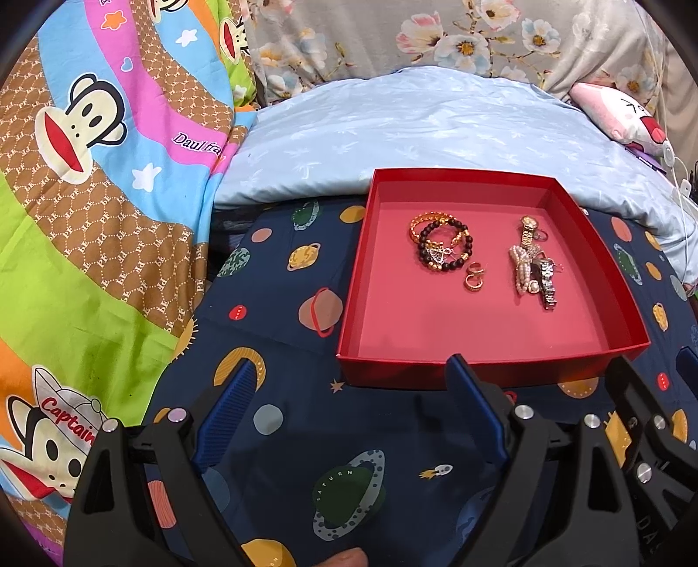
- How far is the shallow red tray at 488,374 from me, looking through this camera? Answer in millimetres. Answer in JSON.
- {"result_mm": 143}
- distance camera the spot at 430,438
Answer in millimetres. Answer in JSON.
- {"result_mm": 153}
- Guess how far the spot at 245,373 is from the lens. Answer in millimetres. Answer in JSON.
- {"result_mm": 101}
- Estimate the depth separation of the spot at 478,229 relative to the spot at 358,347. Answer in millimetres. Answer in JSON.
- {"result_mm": 71}
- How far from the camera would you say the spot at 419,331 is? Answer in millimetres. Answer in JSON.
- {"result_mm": 208}
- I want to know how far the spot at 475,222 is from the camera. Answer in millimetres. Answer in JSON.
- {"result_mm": 282}
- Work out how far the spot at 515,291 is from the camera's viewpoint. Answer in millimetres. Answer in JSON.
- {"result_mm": 215}
